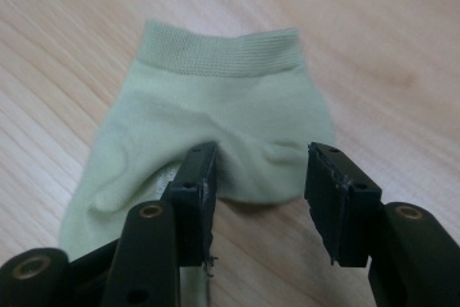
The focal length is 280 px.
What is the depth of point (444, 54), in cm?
12.9
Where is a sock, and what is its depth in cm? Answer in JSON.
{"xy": [222, 90], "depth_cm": 12.3}
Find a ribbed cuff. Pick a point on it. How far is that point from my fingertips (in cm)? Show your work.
Where the fingertips would meet: pixel (256, 169), depth ≈ 11.2 cm
Ribbed cuff: pixel (178, 50), depth ≈ 12.6 cm
Ahead = object depth − fingertip depth = 12.6 − 11.2 = 1.4 cm
Right of the fingertips ≈ -3.4 cm
Down from the fingertips ≈ -5.3 cm
Total distance = √(ahead² + right² + down²) = √(1.4² + (-3.4)² + (-5.3)²) = 6.5 cm
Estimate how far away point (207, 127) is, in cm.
10.0
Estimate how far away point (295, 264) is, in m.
0.110
